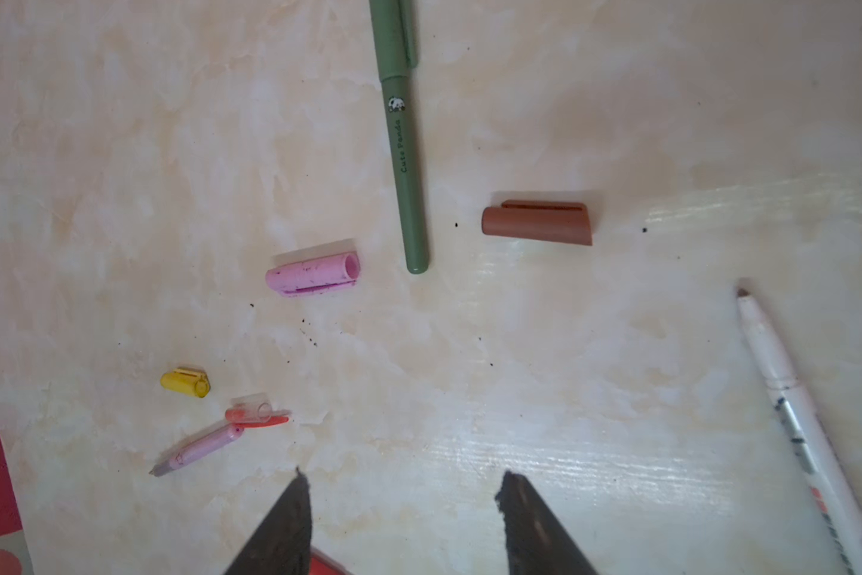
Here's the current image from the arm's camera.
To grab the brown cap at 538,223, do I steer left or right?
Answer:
Right
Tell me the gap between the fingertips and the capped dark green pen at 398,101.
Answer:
Approximately 14.1 cm
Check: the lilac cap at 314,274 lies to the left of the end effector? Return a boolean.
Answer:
True
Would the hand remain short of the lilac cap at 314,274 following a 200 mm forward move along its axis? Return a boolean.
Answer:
False
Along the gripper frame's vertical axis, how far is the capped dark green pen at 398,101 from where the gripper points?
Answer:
Up 7.0 cm
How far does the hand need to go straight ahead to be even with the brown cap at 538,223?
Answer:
Approximately 8.4 cm
